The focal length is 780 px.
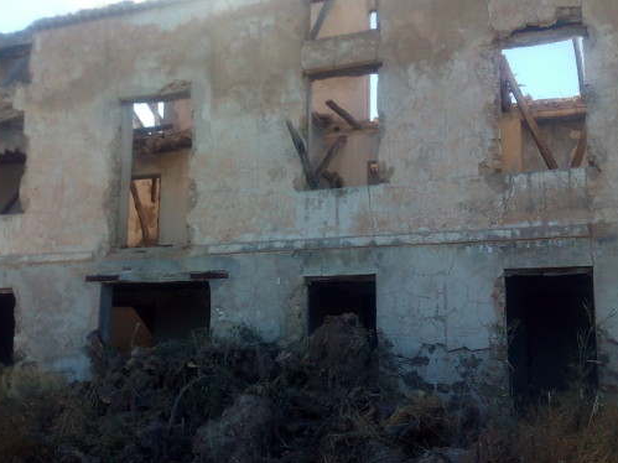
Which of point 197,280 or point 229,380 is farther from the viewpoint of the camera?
point 197,280

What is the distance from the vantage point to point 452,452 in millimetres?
6839

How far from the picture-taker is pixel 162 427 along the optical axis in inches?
336

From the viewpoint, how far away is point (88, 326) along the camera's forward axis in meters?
12.1

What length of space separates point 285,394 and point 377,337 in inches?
79.6

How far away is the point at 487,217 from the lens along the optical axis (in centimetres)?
1041

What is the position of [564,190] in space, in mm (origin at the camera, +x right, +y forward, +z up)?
(3257, 10165, 529)

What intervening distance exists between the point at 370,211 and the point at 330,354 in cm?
247

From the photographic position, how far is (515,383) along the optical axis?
12956mm

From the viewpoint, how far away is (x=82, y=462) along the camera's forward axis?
28.5 feet

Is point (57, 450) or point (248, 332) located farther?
point (248, 332)

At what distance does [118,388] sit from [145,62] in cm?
559

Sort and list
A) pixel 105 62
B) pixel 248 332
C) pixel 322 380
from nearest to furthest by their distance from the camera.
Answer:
pixel 322 380
pixel 248 332
pixel 105 62

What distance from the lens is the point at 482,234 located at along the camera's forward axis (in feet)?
34.0

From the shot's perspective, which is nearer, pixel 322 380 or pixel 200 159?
pixel 322 380

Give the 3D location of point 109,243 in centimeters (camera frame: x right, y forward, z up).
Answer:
(-323, 1237, -19)

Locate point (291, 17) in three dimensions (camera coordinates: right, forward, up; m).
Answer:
(-0.27, 12.01, 3.29)

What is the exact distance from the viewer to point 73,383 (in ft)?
36.9

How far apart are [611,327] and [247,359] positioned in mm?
4498

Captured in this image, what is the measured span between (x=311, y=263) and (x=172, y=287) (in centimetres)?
361

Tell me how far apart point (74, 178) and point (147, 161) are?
418cm

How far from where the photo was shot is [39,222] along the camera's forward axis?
12.9 meters

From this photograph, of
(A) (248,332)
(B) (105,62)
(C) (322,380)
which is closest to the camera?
(C) (322,380)
